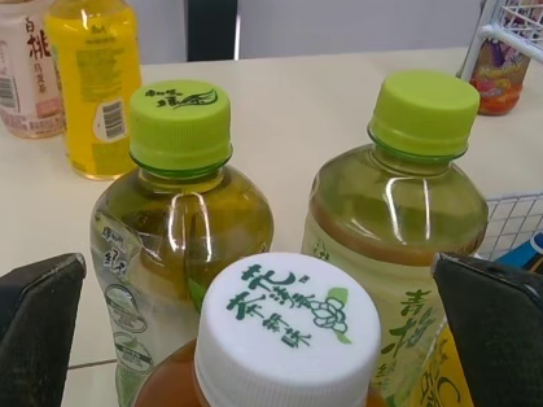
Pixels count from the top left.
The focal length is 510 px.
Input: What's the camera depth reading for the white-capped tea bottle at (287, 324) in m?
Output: Roughly 0.078 metres
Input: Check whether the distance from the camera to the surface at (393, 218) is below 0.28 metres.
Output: Yes
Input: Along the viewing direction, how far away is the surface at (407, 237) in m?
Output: Roughly 0.164 metres
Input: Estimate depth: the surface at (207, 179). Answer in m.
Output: Roughly 0.153 metres
